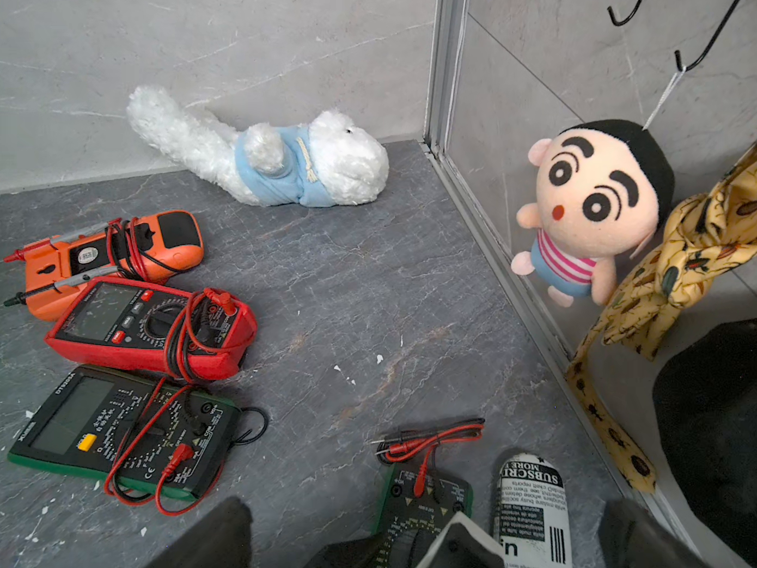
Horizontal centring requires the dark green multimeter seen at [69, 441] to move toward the right.
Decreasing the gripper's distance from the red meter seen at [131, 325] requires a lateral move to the left.
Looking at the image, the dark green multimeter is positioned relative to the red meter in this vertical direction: down.
